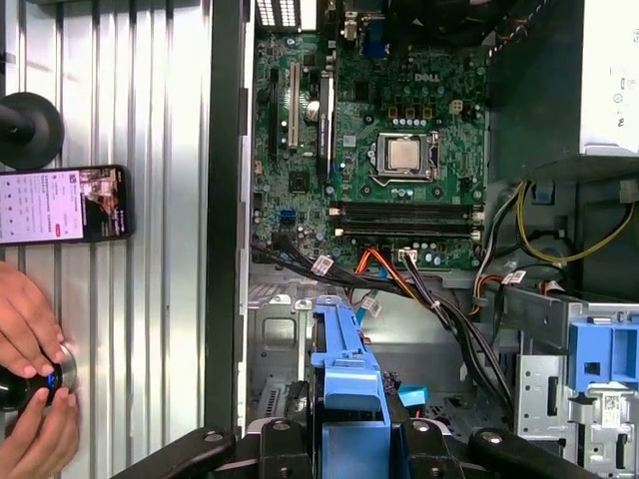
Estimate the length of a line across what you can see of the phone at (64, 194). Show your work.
Physical span ≈ 7.8 cm
Endpoints: (63, 169), (67, 242)
Span in pixels = √((67 − 63)² + (242 − 169)²) = 73 px
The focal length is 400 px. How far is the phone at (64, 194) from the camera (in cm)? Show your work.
Depth = focal length × physical span / span in pixels = 400 × 7.8 / 73 = 42.7 cm
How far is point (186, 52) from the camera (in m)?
0.430
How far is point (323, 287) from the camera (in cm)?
37.6
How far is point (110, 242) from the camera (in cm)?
43.2
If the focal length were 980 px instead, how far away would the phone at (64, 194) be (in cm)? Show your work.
Depth = focal length × physical span / span in pixels = 980 × 7.8 / 73 = 104.7 cm
